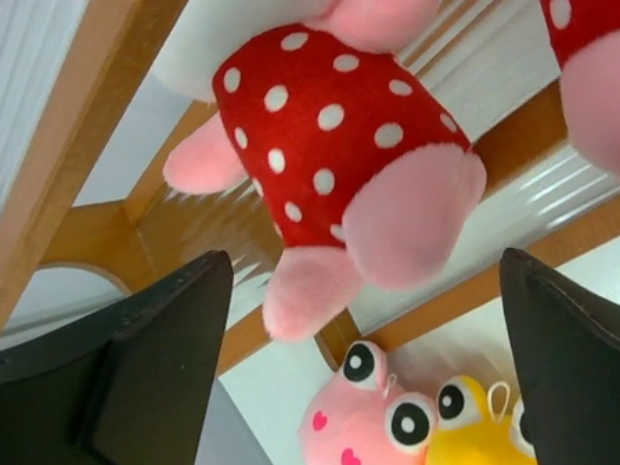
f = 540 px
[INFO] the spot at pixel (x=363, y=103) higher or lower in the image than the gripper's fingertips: higher
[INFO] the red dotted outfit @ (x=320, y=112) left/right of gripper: left
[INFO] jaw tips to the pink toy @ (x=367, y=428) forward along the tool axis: 4 centimeters
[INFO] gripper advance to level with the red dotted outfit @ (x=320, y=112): 4 centimeters
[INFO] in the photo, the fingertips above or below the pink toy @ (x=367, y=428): above
